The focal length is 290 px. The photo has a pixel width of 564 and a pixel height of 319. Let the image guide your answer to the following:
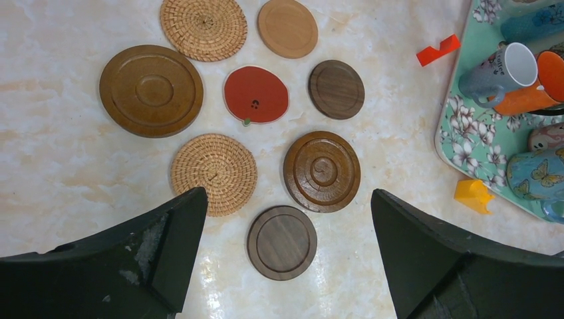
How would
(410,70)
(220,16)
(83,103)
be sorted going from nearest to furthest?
1. (83,103)
2. (220,16)
3. (410,70)

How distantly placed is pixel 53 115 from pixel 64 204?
95mm

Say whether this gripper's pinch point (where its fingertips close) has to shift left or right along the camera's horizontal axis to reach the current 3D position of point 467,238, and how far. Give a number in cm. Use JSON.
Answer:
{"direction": "right", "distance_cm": 5.3}

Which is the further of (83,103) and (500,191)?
(500,191)

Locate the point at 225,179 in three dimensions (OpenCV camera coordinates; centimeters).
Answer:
(-7.3, 2.4, 34.2)

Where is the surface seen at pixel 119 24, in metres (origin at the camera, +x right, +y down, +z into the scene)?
(-0.197, -0.159, 0.335)

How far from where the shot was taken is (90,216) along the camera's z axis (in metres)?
0.296

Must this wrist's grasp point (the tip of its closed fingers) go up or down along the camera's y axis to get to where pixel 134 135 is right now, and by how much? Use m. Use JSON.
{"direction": "up", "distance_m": 0.046}

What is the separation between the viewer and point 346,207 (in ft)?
1.298

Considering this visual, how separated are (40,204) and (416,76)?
0.535 meters

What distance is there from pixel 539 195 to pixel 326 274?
1.263 ft

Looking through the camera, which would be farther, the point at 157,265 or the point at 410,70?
the point at 410,70

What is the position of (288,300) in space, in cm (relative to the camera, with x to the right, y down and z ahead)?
(0.3, 17.2, 35.0)

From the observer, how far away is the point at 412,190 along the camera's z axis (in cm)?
43.7

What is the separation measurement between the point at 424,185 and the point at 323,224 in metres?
0.185

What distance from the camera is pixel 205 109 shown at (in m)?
0.354

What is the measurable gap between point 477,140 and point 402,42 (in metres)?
0.214

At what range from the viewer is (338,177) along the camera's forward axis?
1.277ft

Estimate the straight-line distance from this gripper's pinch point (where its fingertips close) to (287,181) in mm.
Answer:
215

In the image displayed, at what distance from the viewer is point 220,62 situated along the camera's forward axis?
36.9cm

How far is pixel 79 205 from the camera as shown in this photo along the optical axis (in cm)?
29.4

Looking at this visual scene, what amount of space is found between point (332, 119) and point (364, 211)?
0.453 feet

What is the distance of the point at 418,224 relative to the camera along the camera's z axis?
3.79 inches

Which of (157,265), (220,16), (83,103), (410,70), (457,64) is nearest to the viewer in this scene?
(157,265)

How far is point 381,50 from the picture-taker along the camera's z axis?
462 mm

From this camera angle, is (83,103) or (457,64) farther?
(457,64)

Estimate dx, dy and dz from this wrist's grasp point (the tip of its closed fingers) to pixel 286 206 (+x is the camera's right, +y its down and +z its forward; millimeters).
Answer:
(0, 39, 212)
